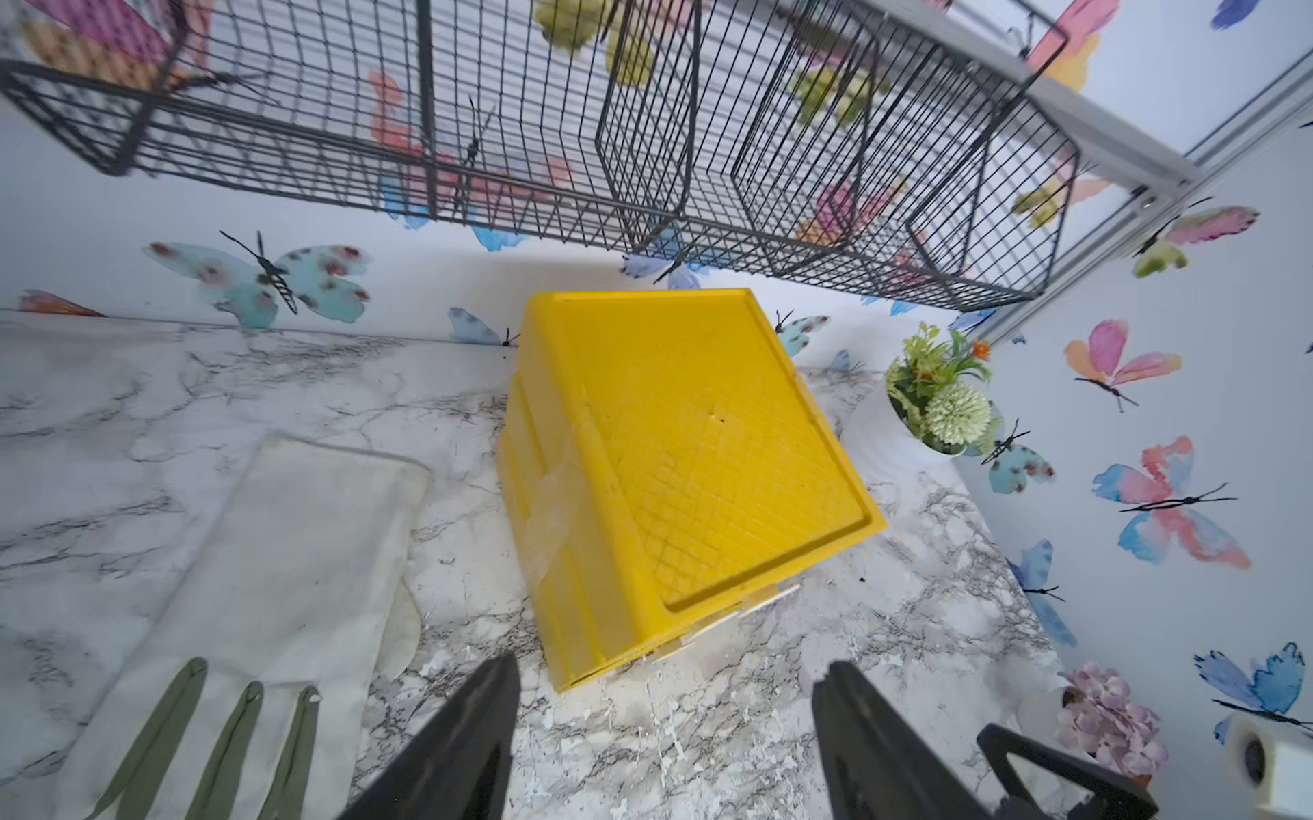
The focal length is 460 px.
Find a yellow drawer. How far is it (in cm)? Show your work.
Location: (681, 485)
Edge pixels: (567, 294), (724, 615)
Apparent size = sqrt((724 - 567)^2 + (615 - 294)^2) = 357 px
True size ≈ 19.8 cm
Depth = focal length * true size / apparent size = 460 * 19.8 / 357 = 25.5 cm
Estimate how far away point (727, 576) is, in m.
0.240
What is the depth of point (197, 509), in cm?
35.1
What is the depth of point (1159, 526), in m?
0.566
